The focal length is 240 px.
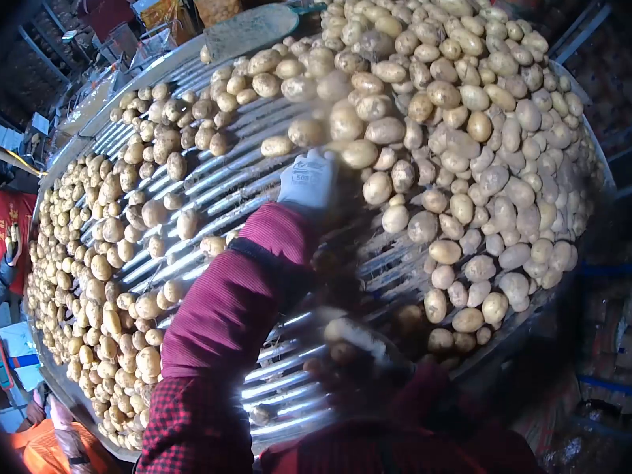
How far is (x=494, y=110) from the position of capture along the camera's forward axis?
11.37 inches

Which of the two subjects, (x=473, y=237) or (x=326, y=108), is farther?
(x=326, y=108)

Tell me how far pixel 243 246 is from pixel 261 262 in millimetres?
31

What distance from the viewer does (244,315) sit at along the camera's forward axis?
0.240 metres

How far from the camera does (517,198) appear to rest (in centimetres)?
29.3

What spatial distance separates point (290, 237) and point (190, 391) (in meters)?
0.197

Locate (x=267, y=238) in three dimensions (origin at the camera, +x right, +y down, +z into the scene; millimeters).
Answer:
(-56, 1, 280)

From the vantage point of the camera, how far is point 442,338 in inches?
12.99

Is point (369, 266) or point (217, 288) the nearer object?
point (217, 288)

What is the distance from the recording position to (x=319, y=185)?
324mm

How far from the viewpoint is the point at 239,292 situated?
9.79 inches

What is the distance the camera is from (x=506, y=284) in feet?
1.119

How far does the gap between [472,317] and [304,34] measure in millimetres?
699

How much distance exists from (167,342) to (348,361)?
0.212 metres

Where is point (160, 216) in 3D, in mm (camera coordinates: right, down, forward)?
(-295, -40, 394)

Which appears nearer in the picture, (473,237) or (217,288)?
(217,288)

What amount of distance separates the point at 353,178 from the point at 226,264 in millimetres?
249

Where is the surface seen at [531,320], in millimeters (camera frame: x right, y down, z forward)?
(431, 167, 322)

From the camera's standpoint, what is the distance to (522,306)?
0.317m

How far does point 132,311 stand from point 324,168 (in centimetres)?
45.3

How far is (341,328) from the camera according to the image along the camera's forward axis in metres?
0.278
